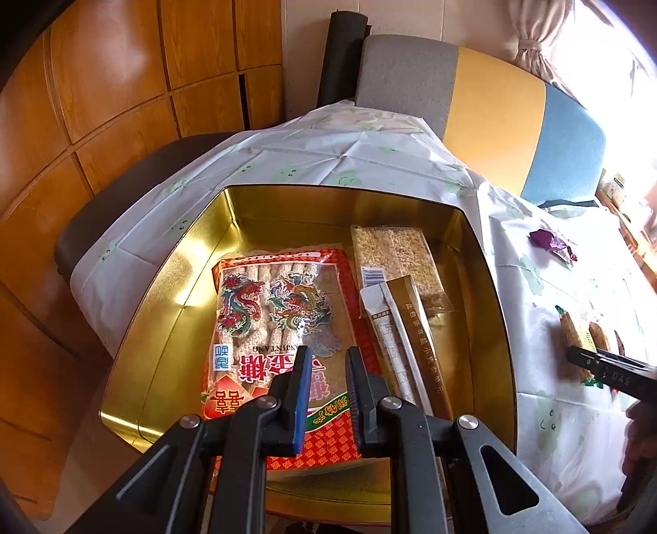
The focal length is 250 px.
| excess range of the gold tin seen at (x=263, y=206) relative to the big red sesame-stick bag seen at (x=283, y=312) (centimetres) | 7.9 |
| the surface at (x=442, y=133) depth (from camera) (centimetres) | 75.7 |
| depth reading for the surface at (x=257, y=285) (centimetres) | 21.4 |
| the surface at (x=172, y=115) z distance from camera (centimetres) | 59.8 |
| depth of the surface at (x=352, y=97) (centimetres) | 85.5 |
| the surface at (x=327, y=357) depth from viewpoint (centimetres) | 18.8 |
